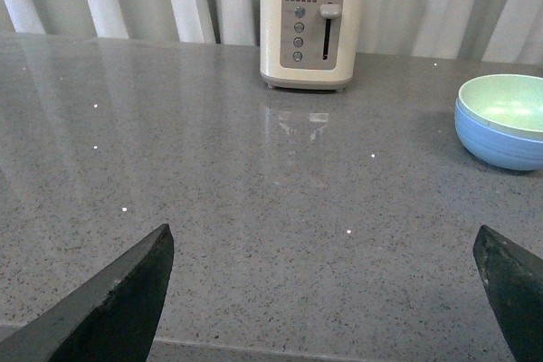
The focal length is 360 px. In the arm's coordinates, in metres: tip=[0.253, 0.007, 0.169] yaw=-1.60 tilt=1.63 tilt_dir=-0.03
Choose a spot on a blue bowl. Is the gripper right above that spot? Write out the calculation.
Blue bowl: pixel (507, 151)
Going straight down, the gripper lands: below the image
Gap right in the image ≈ 0.225 m
Gap up in the image ≈ 0.254 m
Image right, in the arm's axes = (cos(yaw), sin(yaw)) = (cos(-1.60), sin(-1.60)) = (-0.029, -1.000)
Image up, in the arm's axes = (-sin(yaw), cos(yaw)) = (1.000, -0.029)
Move = gap right * image right + gap up * image up = 0.225 * (-0.029, -1.000) + 0.254 * (1.000, -0.029) = (0.247, -0.232) m
Goal = tip + move = (0.253, 0.007) + (0.247, -0.232) = (0.500, -0.225) m
Length of the move = sqrt(0.247^2 + (-0.232)^2) = 0.339 m
Lined up (within 0.02 m)? 0.339 >= 0.02, so no
